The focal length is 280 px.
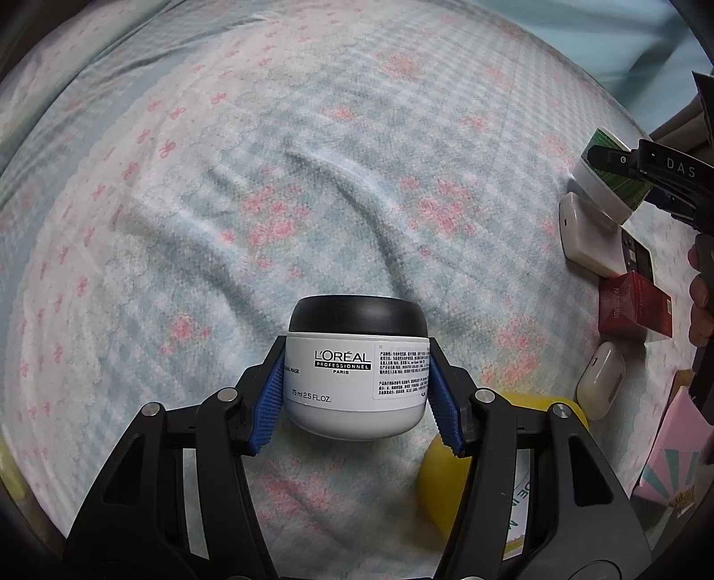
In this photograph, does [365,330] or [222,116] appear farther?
[222,116]

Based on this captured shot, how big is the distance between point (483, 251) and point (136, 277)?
213 millimetres

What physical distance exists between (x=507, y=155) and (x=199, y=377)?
0.837 feet

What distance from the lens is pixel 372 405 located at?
2.99 inches

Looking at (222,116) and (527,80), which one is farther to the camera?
(527,80)

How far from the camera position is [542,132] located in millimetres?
196

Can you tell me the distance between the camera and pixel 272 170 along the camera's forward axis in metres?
0.156

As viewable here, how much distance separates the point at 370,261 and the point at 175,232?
0.386 ft

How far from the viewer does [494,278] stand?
15.0 cm

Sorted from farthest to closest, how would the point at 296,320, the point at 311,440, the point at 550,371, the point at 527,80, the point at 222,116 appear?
the point at 527,80
the point at 222,116
the point at 550,371
the point at 311,440
the point at 296,320

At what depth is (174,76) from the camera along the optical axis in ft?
0.600

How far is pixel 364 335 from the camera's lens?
8.1 cm

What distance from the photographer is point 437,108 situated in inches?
7.30

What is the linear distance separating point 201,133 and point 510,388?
268 millimetres

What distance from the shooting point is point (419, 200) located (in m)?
0.159

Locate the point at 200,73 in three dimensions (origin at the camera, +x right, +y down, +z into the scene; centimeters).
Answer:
(-15.3, -19.4, 18.3)

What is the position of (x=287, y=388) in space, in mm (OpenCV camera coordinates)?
(-24, 40, 87)

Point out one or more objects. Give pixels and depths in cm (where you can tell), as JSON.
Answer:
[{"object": "pink box", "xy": [674, 459]}, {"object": "white earbud case", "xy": [600, 379]}, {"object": "red box", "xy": [633, 308]}, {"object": "checked floral bed sheet", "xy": [267, 200], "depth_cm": 15.1}]
